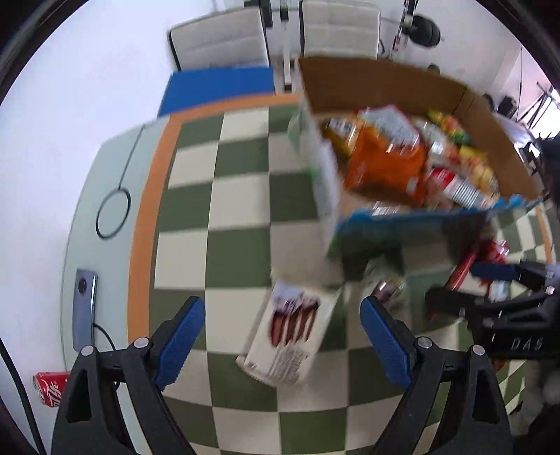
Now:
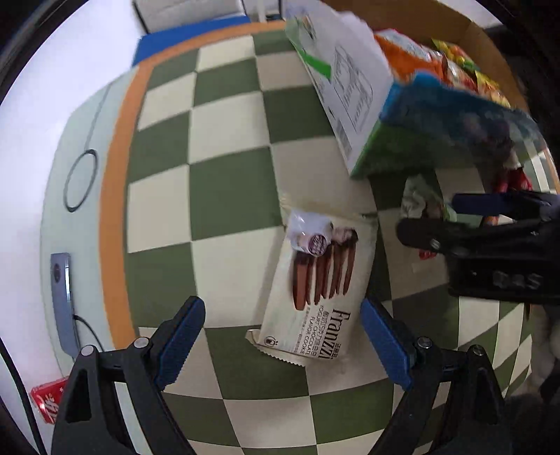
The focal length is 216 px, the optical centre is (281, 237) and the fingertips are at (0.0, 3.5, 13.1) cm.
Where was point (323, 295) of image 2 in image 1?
[291, 340]
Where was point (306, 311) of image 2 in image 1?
[278, 349]
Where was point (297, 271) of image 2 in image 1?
[275, 321]
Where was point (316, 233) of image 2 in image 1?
[290, 299]
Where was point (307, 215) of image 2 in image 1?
[287, 285]
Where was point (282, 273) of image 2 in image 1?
[265, 321]
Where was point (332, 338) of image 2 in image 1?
[294, 369]
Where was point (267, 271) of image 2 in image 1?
[256, 318]
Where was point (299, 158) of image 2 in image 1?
[290, 237]
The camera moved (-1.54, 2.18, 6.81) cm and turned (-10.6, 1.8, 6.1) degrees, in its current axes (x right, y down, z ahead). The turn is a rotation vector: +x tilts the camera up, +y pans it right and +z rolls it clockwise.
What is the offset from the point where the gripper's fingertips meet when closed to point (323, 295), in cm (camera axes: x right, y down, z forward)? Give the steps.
Match in image 1: (291, 340)
Lens distortion: small
With the camera's turn undone = (291, 340) rotated by (10.6, -1.8, -6.1) degrees = (292, 293)
Disparity in x = 292 - 323 = -31 px
Pixels from centre = 292 - 281 = 11 px
Depth = (focal length · move right - pixels from centre · move ahead) / disparity = (216 · (-1.54) - 11 · 6.81) / (-31) = (-332.64 - 74.91) / (-31) = -407.55 / (-31) = 13.1 cm
Right of the camera ≈ 2.6 cm
Down from the camera ≈ 3.7 cm
From the fingertips = (right, down, depth) - fingertips = (2.6, 3.7, 13.1) - (0.0, 3.5, 13.1) = (2.6, 0.2, 0.0) cm
Between the fingers? maybe
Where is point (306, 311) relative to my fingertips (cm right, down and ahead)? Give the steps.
Match in image 1: (278, 349)
Lens distortion: large, but it has little effect on this depth
With the camera's turn undone = (278, 349) rotated by (10.6, -1.8, -6.1) degrees = (281, 302)
Disparity in x = 281 - 306 = -25 px
Pixels from centre = 281 - 281 = 0 px
Depth = (focal length · move right - pixels from centre · move ahead) / disparity = (216 · (-1.54) - 0 · 6.81) / (-25) = (-332.64 - 0) / (-25) = -332.64 / (-25) = 13.3 cm
Right of the camera ≈ 1.6 cm
Down from the camera ≈ 4.8 cm
From the fingertips = (right, down, depth) - fingertips = (1.6, 4.8, 13.3) - (0.0, 3.5, 13.1) = (1.6, 1.3, 0.2) cm
Between the fingers? maybe
